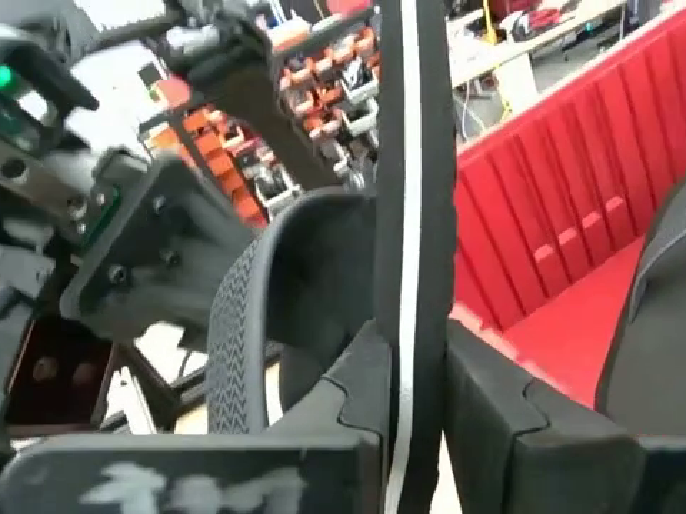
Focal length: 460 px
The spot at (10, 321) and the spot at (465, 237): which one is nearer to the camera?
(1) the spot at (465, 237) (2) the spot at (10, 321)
2
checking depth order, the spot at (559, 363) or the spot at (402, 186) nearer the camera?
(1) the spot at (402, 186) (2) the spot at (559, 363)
1
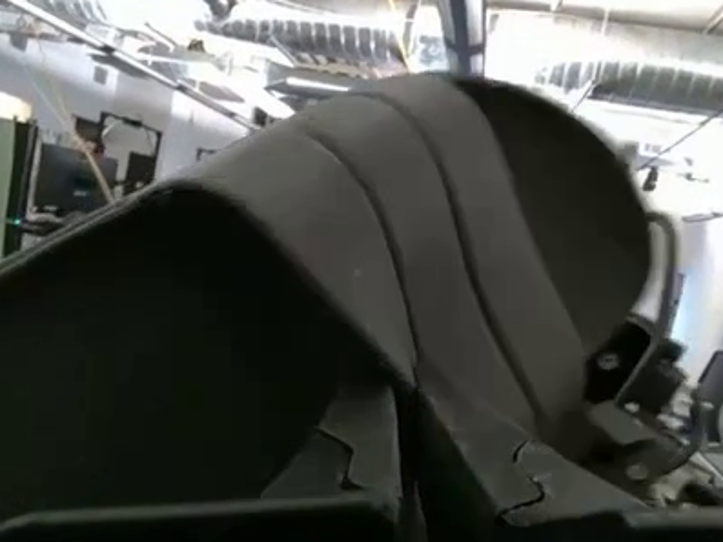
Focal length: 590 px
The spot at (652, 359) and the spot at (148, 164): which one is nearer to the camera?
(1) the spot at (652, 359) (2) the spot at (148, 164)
1
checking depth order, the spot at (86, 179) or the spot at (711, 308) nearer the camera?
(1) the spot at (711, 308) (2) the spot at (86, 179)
2
